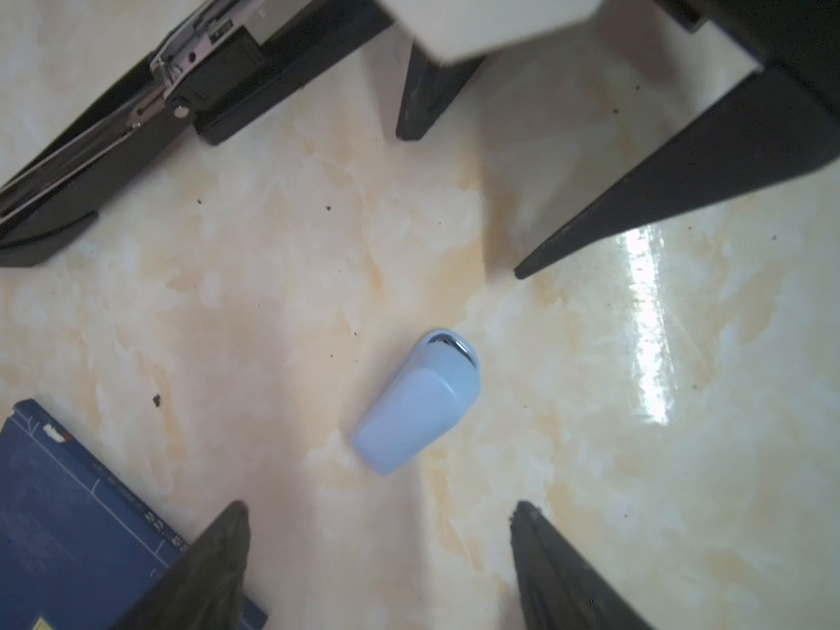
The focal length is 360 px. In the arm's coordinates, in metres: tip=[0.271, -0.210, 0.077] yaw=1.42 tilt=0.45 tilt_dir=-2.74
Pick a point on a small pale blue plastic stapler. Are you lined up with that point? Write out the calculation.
Small pale blue plastic stapler: pixel (419, 410)
Where the gripper would land: (401, 451)
Offset right in the picture ≈ 0.007 m
Offset up in the picture ≈ 0.016 m
Picture right, in the arm's axes = (cos(yaw), sin(yaw)) = (cos(1.42), sin(1.42)) = (0.150, 0.989)
Picture up, in the arm's axes = (-sin(yaw), cos(yaw)) = (-0.989, 0.150)
Move = offset right × picture right + offset up × picture up = 0.007 × (0.150, 0.989) + 0.016 × (-0.989, 0.150) = (-0.015, 0.009) m
Goal = tip + move = (0.271, -0.210) + (-0.015, 0.009) = (0.256, -0.201) m
Distance to move = √((-0.015)² + 0.009²) = 0.017 m
Lined up (within 0.02 m)? 0.017 < 0.02, so yes
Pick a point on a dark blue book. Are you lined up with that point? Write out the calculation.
Dark blue book: pixel (46, 524)
Where the gripper would land: (401, 451)
Offset right in the picture ≈ -0.209 m
Offset up in the picture ≈ -0.070 m
Picture right, in the arm's axes = (cos(yaw), sin(yaw)) = (cos(1.42), sin(1.42)) = (0.150, 0.989)
Picture up, in the arm's axes = (-sin(yaw), cos(yaw)) = (-0.989, 0.150)
Move = offset right × picture right + offset up × picture up = -0.209 × (0.150, 0.989) + (-0.070) × (-0.989, 0.150) = (0.038, -0.217) m
Goal = tip + move = (0.271, -0.210) + (0.038, -0.217) = (0.309, -0.427) m
Distance to move = √(0.038² + (-0.217)²) = 0.220 m
Lined up (within 0.02 m)? 0.220 ≥ 0.02, so no
